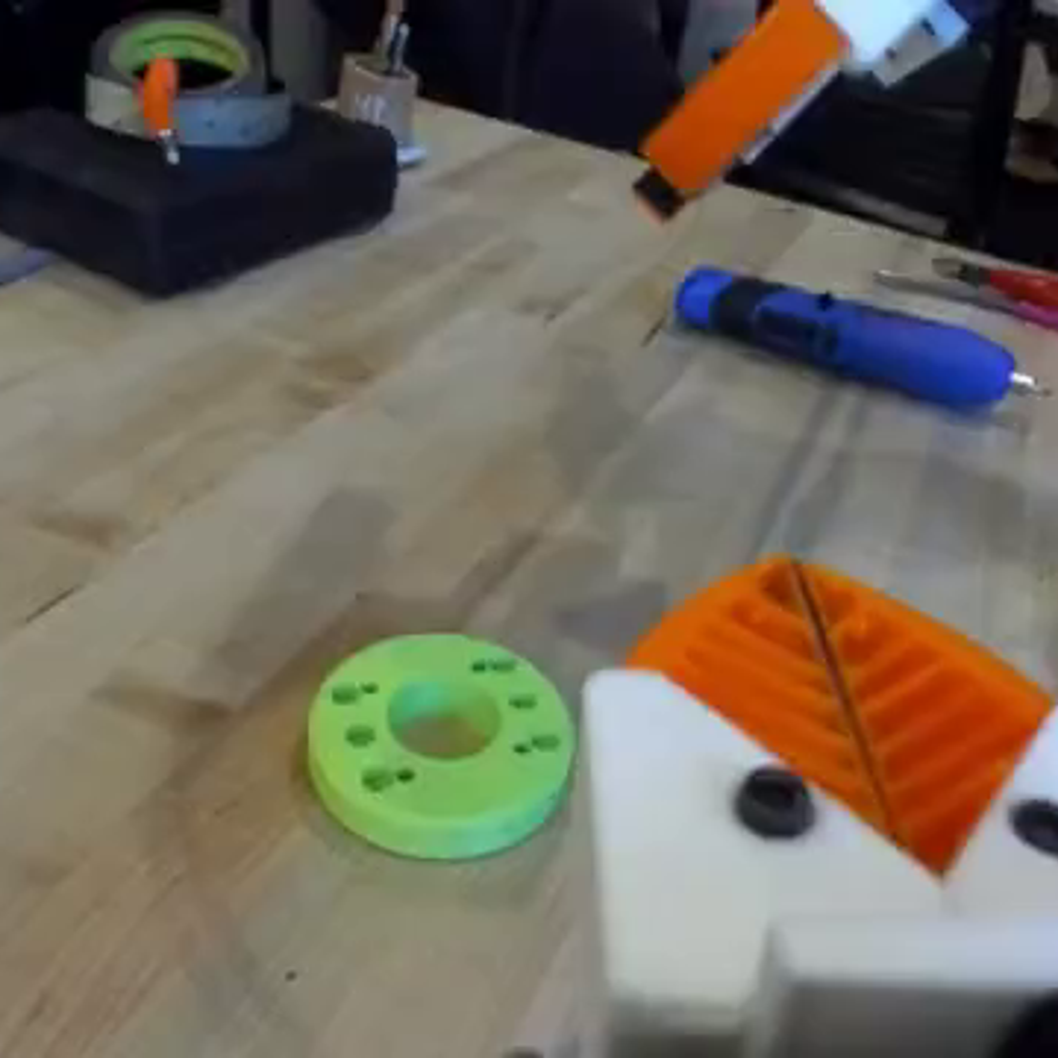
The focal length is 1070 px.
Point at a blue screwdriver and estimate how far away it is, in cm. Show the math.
Pixel: (853, 333)
Edge pixels: (677, 285), (1015, 386)
Size in pixels = √((1015 - 677)² + (386 - 285)²) = 353 px
Physical size ≈ 20.9 cm
Depth = focal length × physical size / size in pixels = 1070 × 20.9 / 353 = 63.4 cm
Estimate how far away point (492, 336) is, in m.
0.642
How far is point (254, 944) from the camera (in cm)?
30.4
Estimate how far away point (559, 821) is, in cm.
35.4
